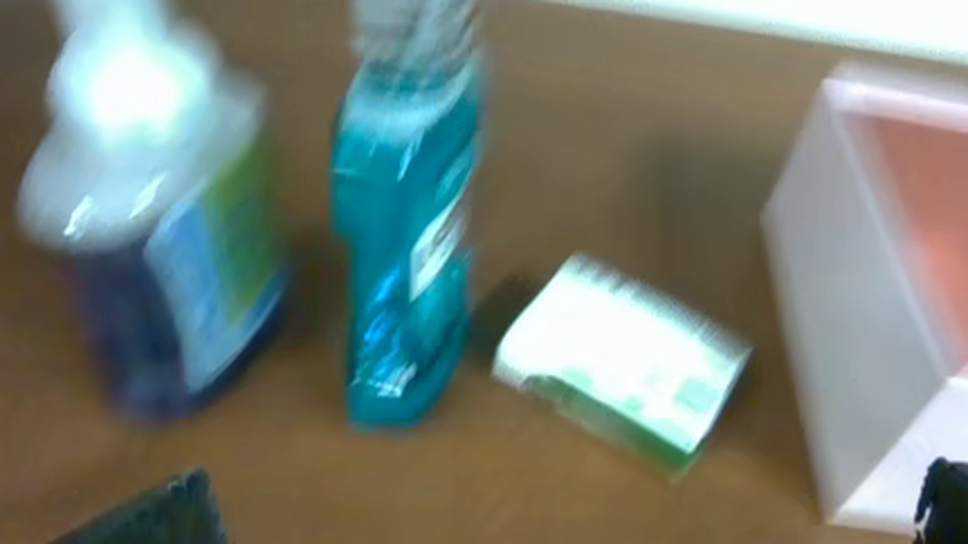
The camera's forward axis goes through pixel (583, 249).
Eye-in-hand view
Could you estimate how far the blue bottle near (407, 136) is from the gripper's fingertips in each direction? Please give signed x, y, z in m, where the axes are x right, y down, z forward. -0.047, -0.065, 0.104
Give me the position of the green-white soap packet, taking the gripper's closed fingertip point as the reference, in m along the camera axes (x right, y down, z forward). 0.013, 0.006, 0.195
